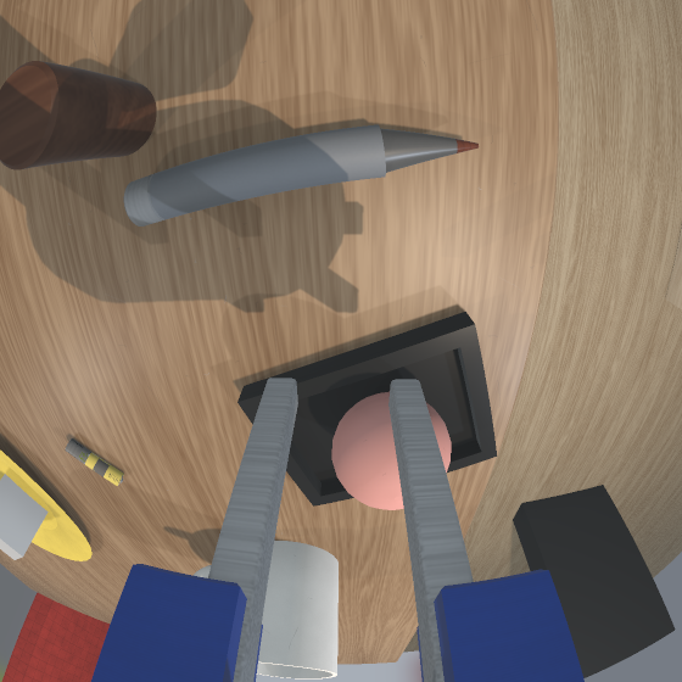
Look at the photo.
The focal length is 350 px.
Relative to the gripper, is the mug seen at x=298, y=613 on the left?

Yes.

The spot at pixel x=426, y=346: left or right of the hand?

Confirmed: right.

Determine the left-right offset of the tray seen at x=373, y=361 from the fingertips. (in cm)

1.2 centimeters to the right, roughly.

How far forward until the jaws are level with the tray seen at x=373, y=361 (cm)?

About 3.3 centimeters.

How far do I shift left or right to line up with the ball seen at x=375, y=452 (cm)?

Maybe 1.1 centimeters to the right.

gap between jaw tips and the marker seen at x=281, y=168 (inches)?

Around 2.8 inches to the marker seen at x=281, y=168.

